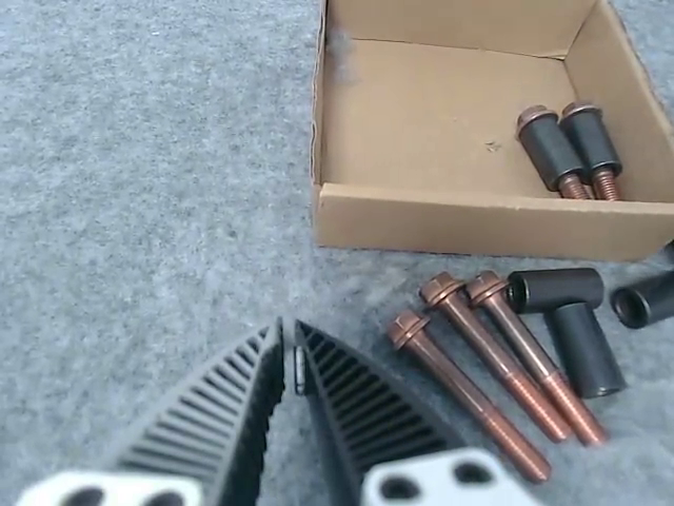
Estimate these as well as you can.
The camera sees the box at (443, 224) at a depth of 184mm.
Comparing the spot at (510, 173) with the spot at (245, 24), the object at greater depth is the spot at (245, 24).
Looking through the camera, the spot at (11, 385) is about 170mm away.
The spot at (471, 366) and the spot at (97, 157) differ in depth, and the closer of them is the spot at (471, 366).
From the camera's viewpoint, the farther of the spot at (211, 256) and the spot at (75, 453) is the spot at (211, 256).
